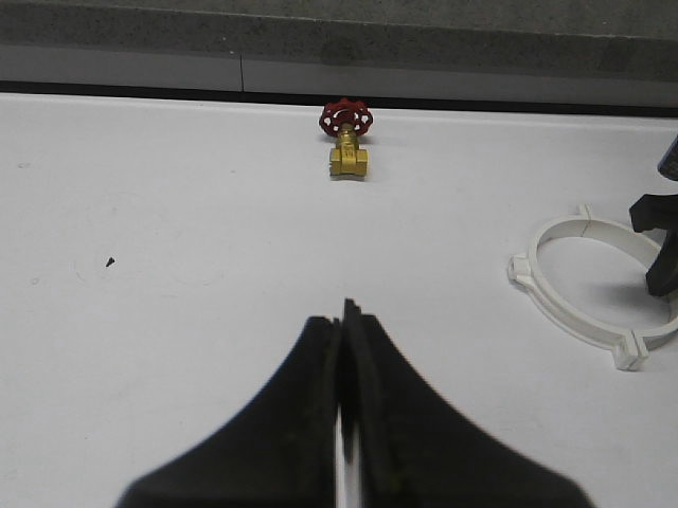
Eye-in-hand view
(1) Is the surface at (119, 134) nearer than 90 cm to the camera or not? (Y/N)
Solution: Y
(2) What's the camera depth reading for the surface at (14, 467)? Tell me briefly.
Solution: Around 29.2 cm.
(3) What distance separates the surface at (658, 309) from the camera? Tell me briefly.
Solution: The surface at (658, 309) sits about 40.5 cm away.
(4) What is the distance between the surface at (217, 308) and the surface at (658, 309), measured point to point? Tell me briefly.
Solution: 33.6 cm or so.
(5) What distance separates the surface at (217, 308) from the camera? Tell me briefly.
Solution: Depth: 37.6 cm.
